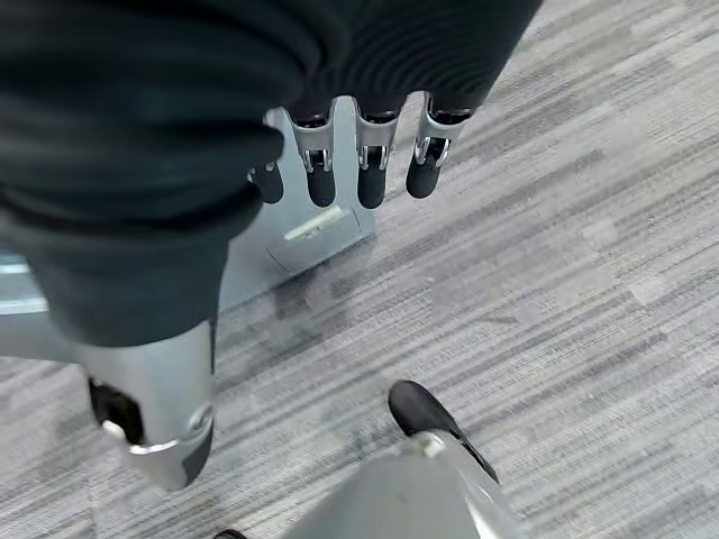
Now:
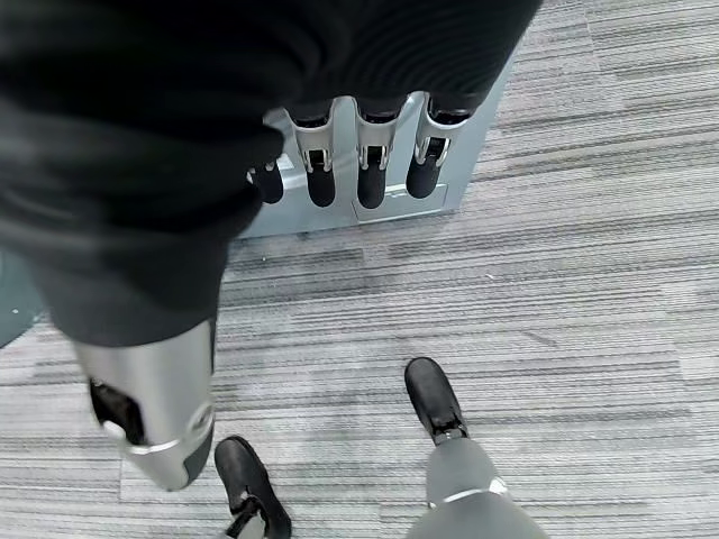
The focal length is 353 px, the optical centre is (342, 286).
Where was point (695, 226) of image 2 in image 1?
[585, 170]
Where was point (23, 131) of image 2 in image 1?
on the gripper
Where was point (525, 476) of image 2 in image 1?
[547, 467]
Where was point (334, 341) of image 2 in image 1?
[307, 404]
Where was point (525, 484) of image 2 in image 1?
[551, 476]
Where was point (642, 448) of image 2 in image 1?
[640, 388]
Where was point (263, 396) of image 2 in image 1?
[251, 498]
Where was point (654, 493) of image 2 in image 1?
[673, 429]
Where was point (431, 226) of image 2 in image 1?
[361, 255]
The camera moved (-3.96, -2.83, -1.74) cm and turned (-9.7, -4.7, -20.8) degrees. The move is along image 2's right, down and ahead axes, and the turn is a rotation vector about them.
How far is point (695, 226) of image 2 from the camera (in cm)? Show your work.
Match in image 1: (585, 170)
Lens distortion: small
Without the rotation = (585, 170) rotated by (9.7, 4.7, 20.8) degrees = (685, 205)
Disparity in y = 205 − 226 = -21 px
Pixels from centre = 205 − 286 = -81 px
Depth = (focal length × move down − pixels from centre × move ahead) / disparity = (353 × (-2.83) − (-81) × (-1.74)) / (-21) = (-998.99 − 140.94) / (-21) = -1139.93 / (-21) = 54.3 cm
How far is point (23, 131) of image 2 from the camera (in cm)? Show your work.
Match in image 1: it moves with the camera, so can't triangulate
Depth by eye ≈ 4.4 cm
